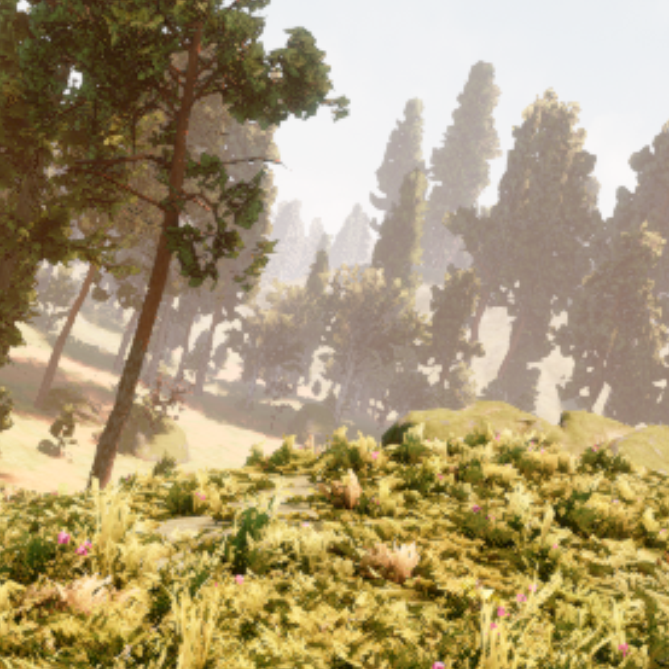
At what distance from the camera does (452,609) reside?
399 centimetres

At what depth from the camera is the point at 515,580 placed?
4.83 meters

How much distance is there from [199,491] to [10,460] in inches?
1563

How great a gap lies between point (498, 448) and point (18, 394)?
63.9 metres

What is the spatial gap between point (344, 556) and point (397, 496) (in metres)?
2.08

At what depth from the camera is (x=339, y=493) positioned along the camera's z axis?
24.5ft

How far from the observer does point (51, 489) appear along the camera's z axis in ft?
131

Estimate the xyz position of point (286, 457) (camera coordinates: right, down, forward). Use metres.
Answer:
(-0.64, 1.75, 10.47)

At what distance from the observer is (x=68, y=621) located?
2831mm

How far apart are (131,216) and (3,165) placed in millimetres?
27402

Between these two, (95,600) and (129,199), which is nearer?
(95,600)

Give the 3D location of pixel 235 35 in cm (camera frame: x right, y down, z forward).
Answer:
(-321, -967, 2712)

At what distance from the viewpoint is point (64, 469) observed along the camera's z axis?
46596 mm

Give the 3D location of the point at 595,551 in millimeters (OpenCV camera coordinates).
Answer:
(2150, 1811, 6107)

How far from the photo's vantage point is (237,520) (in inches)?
181

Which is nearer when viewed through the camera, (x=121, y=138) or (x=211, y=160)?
(x=211, y=160)

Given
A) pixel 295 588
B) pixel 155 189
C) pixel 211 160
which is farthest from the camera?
pixel 155 189

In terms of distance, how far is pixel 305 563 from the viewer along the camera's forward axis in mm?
4499

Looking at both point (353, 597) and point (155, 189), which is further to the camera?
point (155, 189)

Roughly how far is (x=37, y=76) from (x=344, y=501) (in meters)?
24.3

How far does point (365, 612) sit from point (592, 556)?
10.7 ft

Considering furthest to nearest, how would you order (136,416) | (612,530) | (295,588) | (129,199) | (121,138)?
1. (136,416)
2. (129,199)
3. (121,138)
4. (612,530)
5. (295,588)

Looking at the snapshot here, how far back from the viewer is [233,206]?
2884 cm
